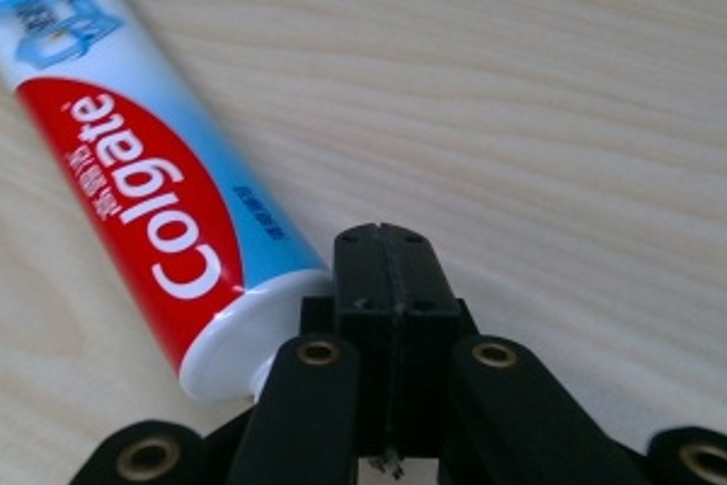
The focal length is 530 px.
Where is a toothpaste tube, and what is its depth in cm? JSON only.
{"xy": [216, 258], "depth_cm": 11.6}
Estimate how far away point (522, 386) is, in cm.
6.3
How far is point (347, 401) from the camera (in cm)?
6.1
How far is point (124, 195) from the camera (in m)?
0.130
